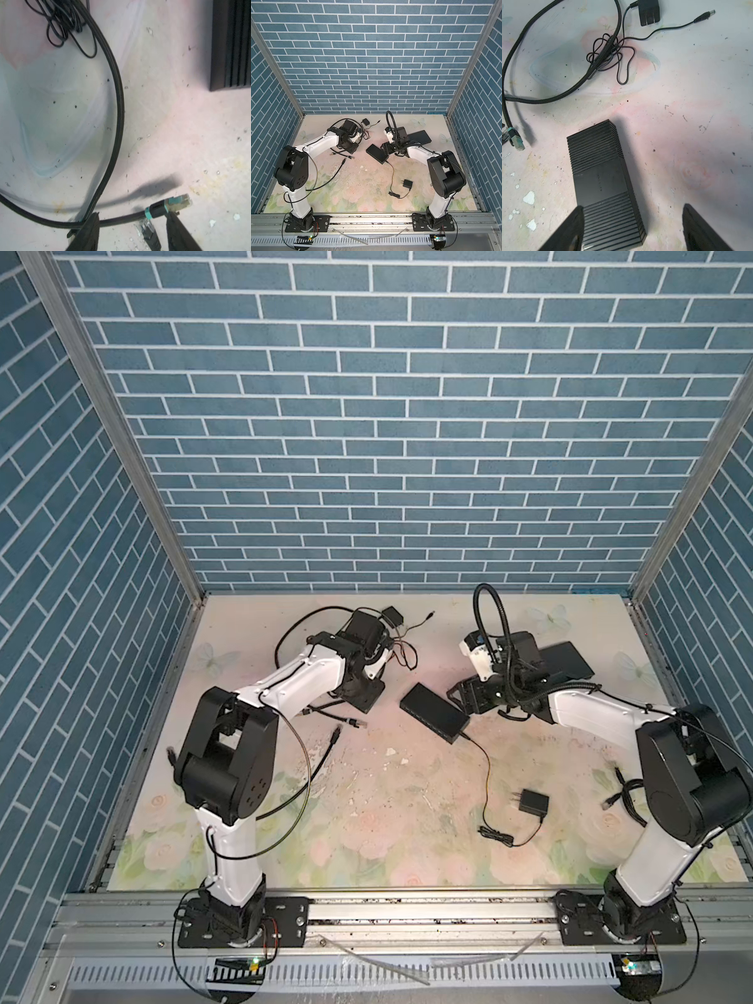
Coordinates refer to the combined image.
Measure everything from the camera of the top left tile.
* **depth at the plug seen at (176, 201):** 13 cm.
* **required lateral move for the plug seen at (176, 201):** Right.
